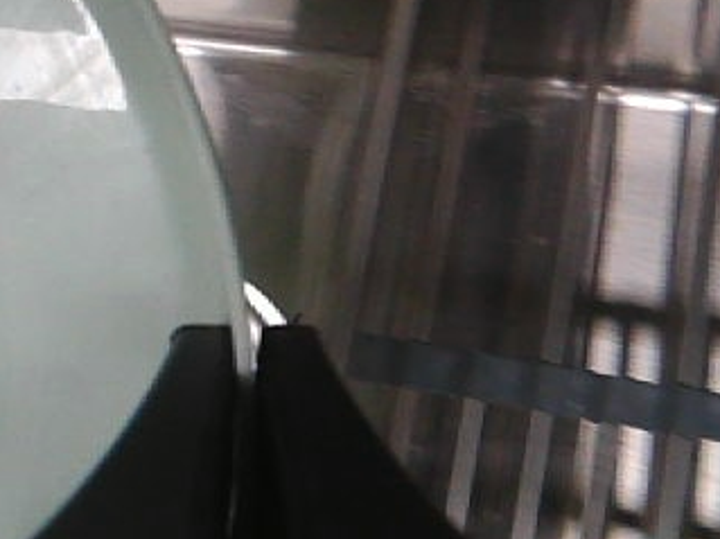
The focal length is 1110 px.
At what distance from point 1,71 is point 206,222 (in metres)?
0.04

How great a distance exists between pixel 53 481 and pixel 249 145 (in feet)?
0.99

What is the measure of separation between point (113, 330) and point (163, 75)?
1.31 inches

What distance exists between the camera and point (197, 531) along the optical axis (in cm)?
8.1

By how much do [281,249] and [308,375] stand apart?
327 millimetres

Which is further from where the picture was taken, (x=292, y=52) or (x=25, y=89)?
(x=292, y=52)

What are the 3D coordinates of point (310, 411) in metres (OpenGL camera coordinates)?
(-0.004, -0.012, -0.099)

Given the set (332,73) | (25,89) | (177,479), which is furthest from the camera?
(332,73)

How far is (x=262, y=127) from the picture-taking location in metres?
0.43

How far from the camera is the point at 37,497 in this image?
0.14 metres

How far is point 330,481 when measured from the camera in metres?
0.09

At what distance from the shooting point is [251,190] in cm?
43.4

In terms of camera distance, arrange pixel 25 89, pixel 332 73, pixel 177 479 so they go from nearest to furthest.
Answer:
pixel 177 479 < pixel 25 89 < pixel 332 73

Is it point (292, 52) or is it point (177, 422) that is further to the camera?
point (292, 52)

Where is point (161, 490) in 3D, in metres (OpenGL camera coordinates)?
(-0.015, -0.016, -0.085)

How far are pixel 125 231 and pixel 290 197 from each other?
29.5 centimetres

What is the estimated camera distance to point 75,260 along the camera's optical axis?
0.14 meters

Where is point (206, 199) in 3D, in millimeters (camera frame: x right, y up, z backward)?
(-17, 8, -127)

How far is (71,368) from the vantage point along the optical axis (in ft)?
0.46

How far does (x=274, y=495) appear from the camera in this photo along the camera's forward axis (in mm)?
93

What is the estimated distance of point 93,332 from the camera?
0.14 metres

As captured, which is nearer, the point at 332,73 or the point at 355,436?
the point at 355,436

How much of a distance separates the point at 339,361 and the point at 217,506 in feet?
0.64
